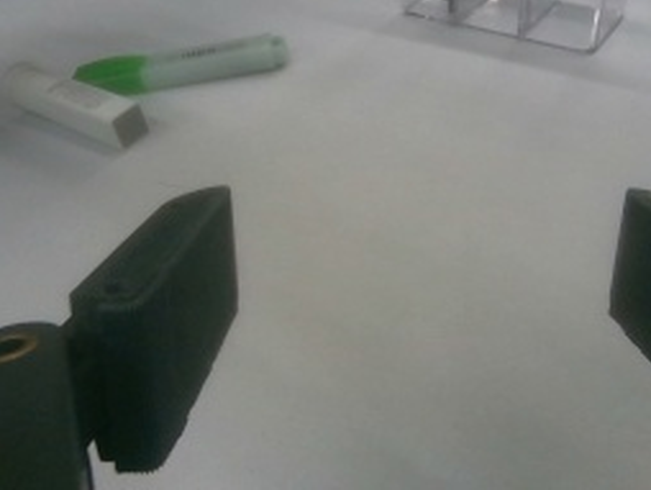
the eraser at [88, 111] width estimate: 2.4 centimetres.
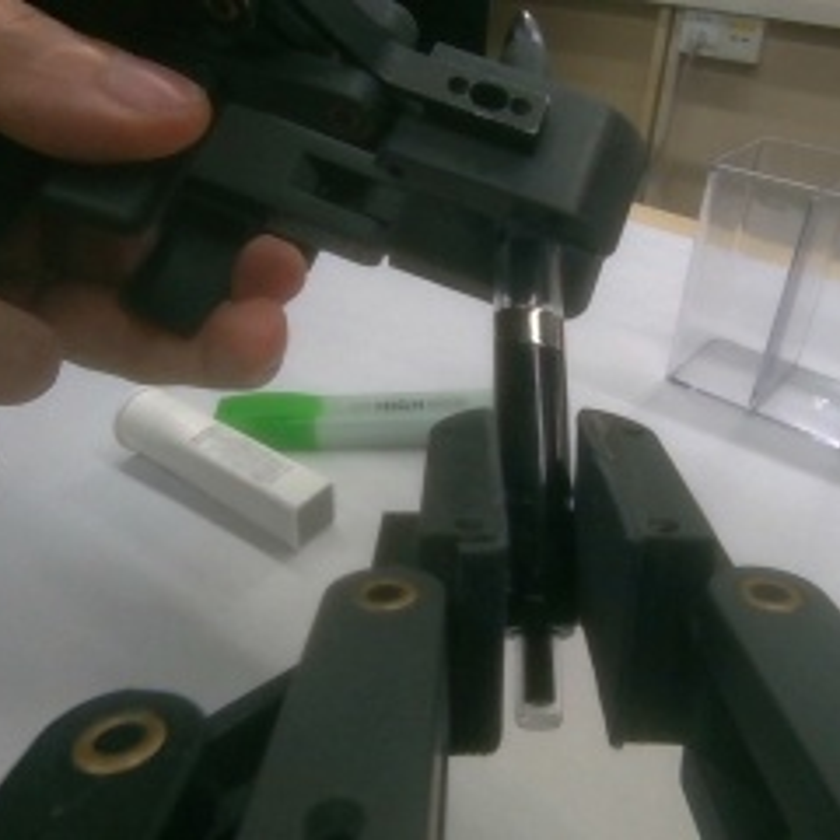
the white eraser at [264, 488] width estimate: 2.4 centimetres.
